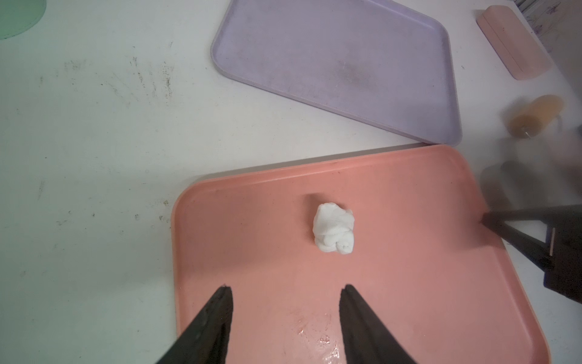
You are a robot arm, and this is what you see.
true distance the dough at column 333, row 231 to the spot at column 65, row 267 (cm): 25
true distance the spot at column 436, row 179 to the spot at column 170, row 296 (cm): 35
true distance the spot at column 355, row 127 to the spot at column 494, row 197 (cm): 23
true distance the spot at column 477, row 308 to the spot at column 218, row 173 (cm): 34
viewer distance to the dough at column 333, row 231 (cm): 20
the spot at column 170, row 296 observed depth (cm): 19
